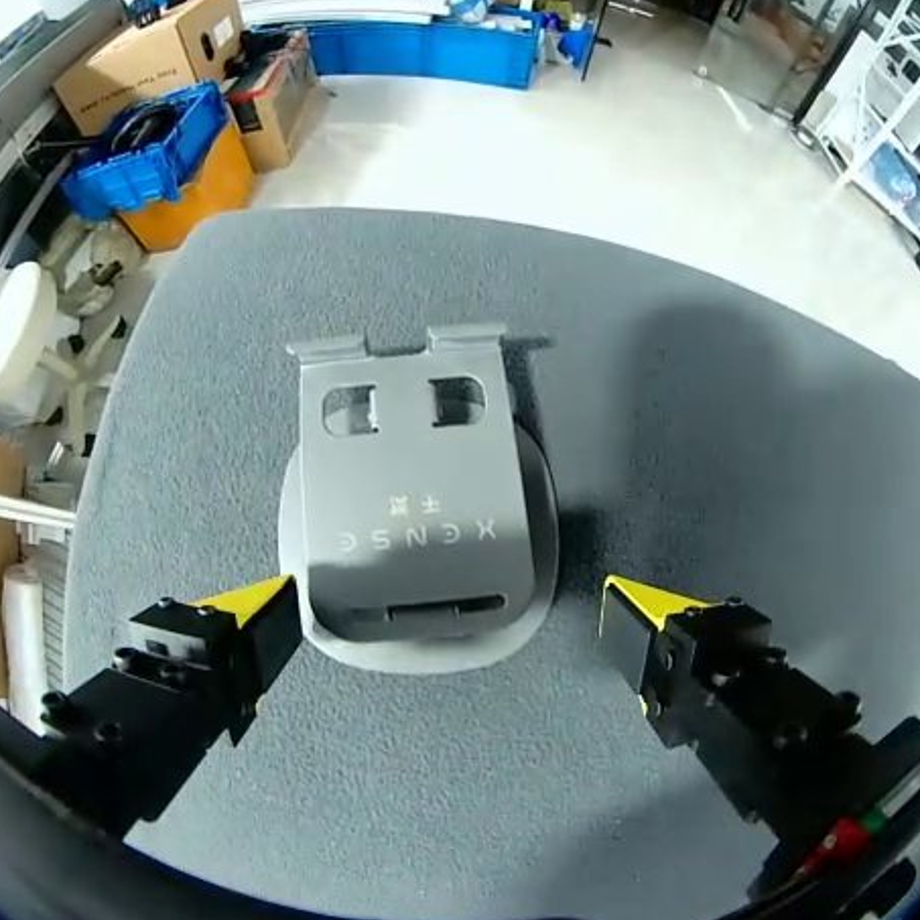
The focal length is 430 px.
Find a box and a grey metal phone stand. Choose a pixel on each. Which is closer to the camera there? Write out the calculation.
Box: at (277, 92), depth ~ 90.8 cm
Grey metal phone stand: at (417, 502), depth ~ 10.6 cm
Comparison: 10.6 < 90.8
Closer: grey metal phone stand
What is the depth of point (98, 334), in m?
0.93
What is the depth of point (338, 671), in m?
0.11
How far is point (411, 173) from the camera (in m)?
1.11
